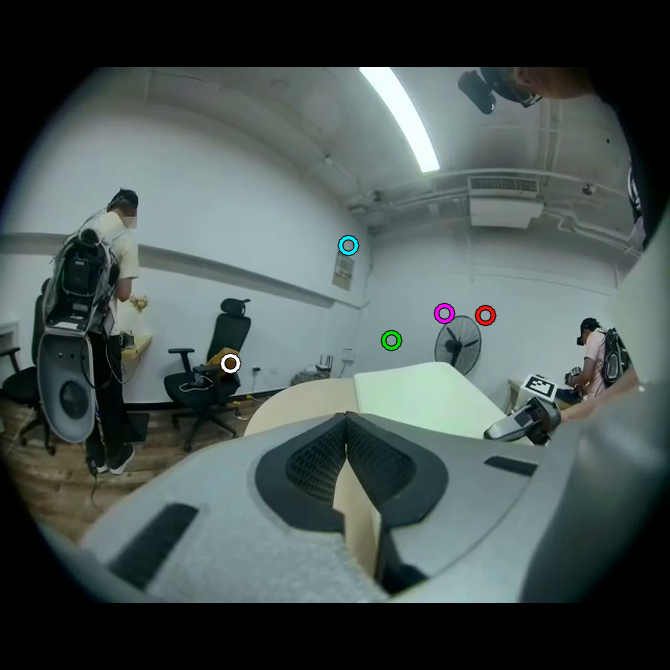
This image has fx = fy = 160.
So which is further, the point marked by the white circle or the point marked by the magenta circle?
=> That would be the point marked by the magenta circle.
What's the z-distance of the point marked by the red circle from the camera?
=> About 166 centimeters from the camera.
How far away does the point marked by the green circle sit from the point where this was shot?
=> Looks like 247 centimeters.
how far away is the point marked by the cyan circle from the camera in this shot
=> I'd say 234 centimeters.
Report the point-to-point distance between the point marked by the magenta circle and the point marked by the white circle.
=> Close to 255 centimeters.
